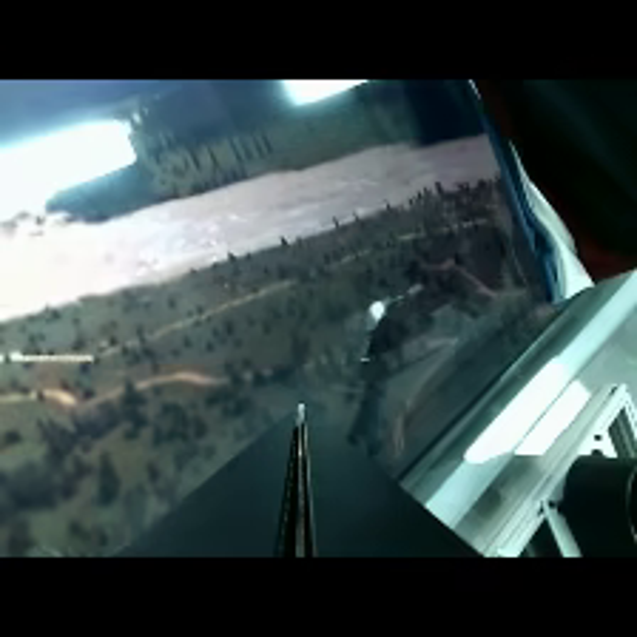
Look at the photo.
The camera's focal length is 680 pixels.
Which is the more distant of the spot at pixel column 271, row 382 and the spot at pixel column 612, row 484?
The spot at pixel column 612, row 484
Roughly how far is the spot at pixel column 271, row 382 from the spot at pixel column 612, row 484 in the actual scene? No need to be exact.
40 cm
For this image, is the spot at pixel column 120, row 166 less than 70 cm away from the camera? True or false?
True
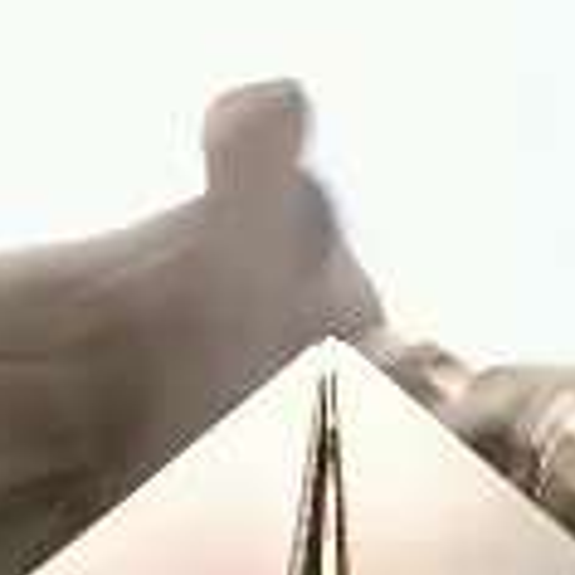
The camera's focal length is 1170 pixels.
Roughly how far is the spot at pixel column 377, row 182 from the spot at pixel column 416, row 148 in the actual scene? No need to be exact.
4 cm
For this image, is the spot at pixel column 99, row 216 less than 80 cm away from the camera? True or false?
True
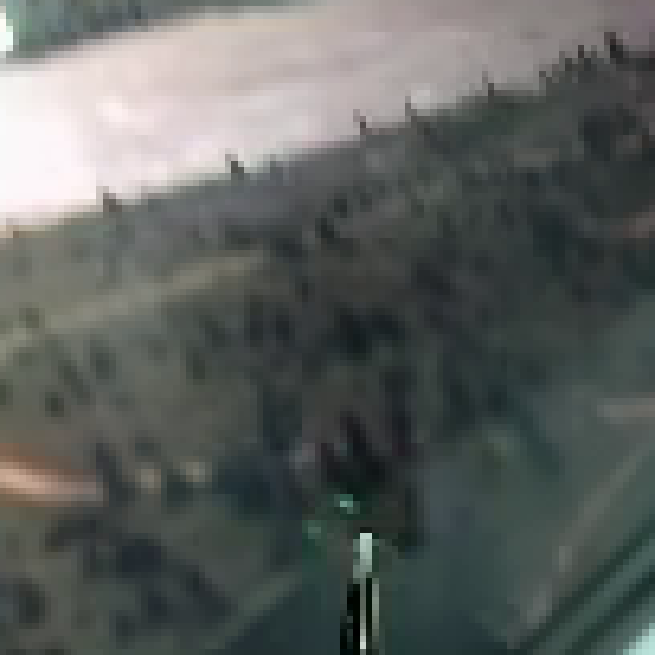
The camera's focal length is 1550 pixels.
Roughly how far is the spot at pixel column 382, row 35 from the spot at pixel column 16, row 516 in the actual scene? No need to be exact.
25 cm
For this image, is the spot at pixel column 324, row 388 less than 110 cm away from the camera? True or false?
True
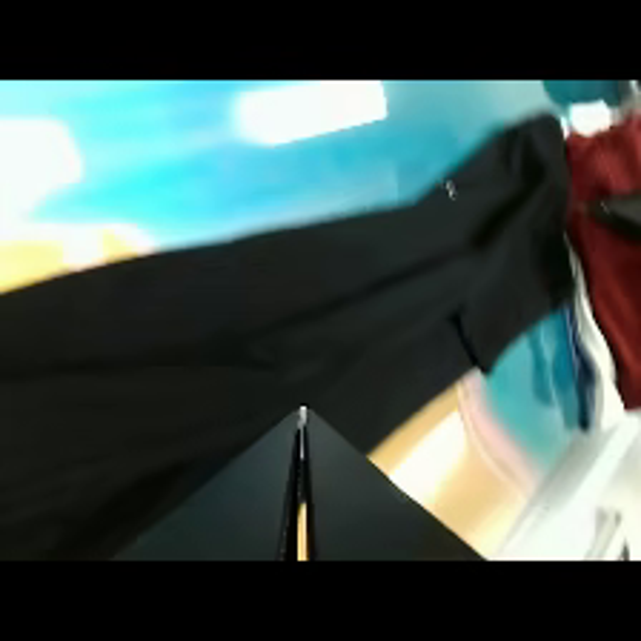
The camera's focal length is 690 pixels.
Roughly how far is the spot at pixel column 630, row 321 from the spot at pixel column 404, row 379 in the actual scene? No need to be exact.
36 cm
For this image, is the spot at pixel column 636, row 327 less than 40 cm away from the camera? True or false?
False
